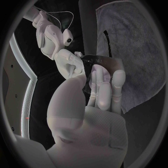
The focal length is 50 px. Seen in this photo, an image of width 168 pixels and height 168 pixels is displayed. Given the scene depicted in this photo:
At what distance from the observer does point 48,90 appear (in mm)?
862

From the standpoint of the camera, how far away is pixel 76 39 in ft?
2.921

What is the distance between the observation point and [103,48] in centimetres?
20.2

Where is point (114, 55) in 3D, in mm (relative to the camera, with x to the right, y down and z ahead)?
(117, -89, 152)

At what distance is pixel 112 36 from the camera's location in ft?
0.401

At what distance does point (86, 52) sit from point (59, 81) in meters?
0.725

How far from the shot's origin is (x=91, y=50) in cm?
37.2

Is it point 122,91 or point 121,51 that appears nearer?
point 121,51

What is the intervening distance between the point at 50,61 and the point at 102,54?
4.351 ft

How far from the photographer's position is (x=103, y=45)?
0.197 m

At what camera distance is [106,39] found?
0.523 ft

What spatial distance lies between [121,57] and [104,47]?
10.6 centimetres

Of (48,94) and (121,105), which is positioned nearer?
(121,105)

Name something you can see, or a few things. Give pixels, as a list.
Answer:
- dark packet [103,65]
- mat [140,42]

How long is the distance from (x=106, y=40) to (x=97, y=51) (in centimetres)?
13.0

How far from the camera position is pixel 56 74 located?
1021mm

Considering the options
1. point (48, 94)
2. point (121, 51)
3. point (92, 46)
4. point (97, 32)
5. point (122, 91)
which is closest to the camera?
point (121, 51)

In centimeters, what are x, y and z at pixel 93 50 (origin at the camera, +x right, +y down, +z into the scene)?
(7.3, -21.1, 34.0)
